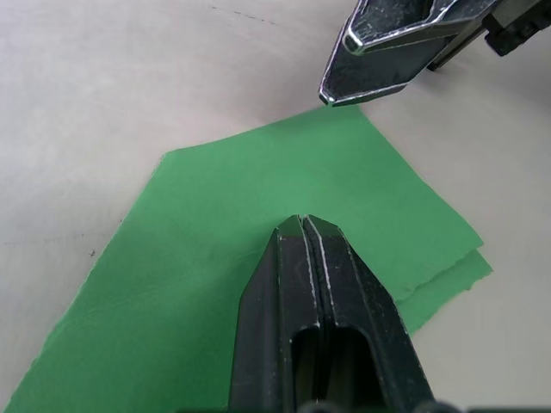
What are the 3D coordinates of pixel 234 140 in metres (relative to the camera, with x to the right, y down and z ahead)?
(-0.014, -0.023, 0.120)

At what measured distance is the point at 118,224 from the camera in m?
0.099

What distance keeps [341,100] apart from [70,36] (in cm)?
11.2

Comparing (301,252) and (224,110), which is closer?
(301,252)

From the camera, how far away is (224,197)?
10.5 centimetres

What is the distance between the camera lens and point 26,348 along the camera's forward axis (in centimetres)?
8.0

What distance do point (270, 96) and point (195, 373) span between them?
0.332 ft

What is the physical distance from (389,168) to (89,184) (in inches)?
4.08

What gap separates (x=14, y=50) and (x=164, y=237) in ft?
0.331

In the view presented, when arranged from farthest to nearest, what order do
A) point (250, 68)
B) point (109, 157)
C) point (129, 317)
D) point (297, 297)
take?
1. point (250, 68)
2. point (109, 157)
3. point (129, 317)
4. point (297, 297)

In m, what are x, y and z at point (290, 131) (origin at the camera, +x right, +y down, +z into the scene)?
(0.006, -0.028, 0.128)

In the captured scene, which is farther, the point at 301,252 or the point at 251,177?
the point at 251,177

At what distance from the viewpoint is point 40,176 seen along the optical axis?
0.103 metres

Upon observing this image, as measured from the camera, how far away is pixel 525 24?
0.401 ft

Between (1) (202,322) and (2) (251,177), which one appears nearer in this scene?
(1) (202,322)

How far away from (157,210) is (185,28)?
0.309ft

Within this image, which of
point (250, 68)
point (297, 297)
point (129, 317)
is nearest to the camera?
point (297, 297)

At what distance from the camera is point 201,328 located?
0.086m

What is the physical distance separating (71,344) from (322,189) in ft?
0.271

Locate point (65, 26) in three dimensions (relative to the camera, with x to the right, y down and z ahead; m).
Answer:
(-0.086, -0.073, 0.137)

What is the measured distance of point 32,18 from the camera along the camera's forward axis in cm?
13.6

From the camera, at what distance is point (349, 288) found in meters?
0.064

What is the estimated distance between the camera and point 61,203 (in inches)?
3.93
